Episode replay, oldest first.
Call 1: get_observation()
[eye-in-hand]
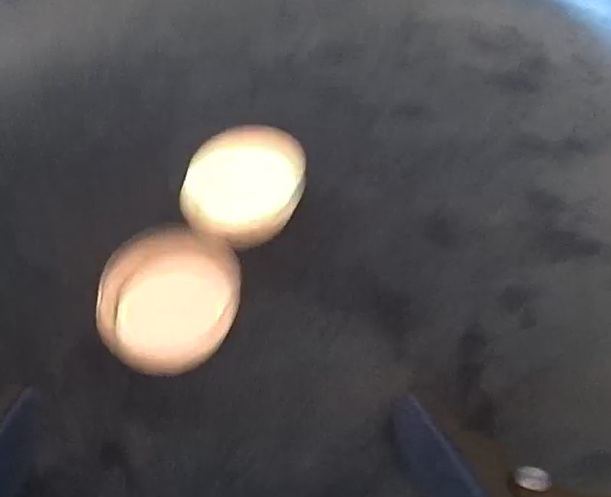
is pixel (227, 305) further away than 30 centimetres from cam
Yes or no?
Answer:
No.
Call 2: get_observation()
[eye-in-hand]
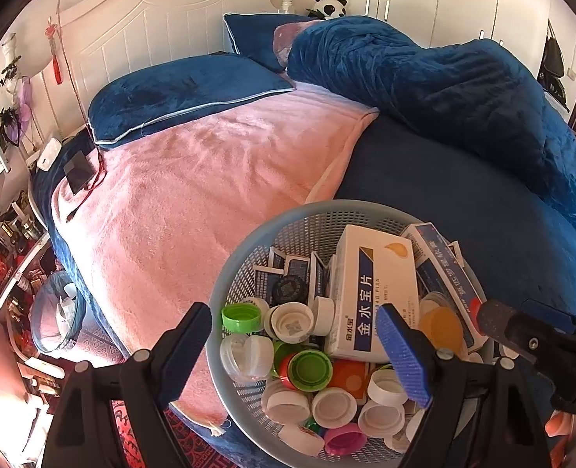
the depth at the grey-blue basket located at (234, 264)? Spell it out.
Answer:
Twenty centimetres.
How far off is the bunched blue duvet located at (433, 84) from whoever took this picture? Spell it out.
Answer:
Forty-eight centimetres.
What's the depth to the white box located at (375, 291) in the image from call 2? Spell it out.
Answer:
Sixteen centimetres.
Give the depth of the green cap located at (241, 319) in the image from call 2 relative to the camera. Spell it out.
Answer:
Sixteen centimetres.
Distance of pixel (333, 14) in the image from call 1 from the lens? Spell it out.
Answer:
Twenty-eight centimetres.
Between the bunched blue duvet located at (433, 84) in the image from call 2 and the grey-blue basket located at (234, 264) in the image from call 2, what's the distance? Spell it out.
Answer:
Sixty-nine centimetres.
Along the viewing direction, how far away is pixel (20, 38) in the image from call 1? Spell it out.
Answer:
Twenty-nine centimetres.
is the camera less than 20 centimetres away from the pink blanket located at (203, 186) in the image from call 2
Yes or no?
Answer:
No.
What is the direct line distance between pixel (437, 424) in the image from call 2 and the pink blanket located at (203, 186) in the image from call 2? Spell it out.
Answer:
Forty centimetres.
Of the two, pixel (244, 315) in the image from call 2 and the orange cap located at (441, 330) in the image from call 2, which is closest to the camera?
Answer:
The orange cap located at (441, 330) in the image from call 2.
